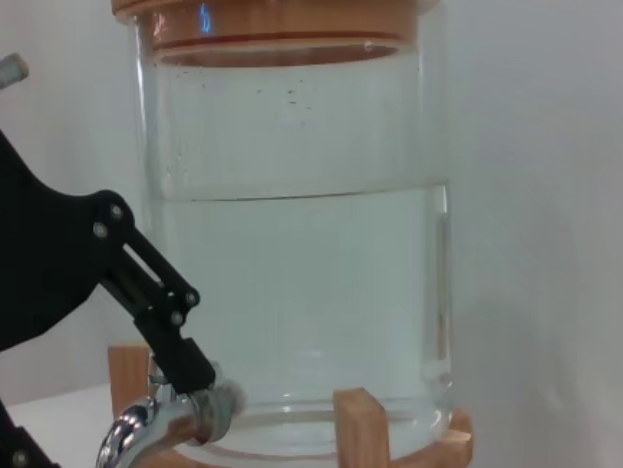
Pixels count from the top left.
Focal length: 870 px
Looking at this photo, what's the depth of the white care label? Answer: No white care label in view.
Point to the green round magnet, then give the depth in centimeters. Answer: Green round magnet not visible.
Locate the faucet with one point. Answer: <158, 425>
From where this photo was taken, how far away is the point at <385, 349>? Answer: About 39 cm.
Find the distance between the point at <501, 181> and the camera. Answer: About 54 cm.
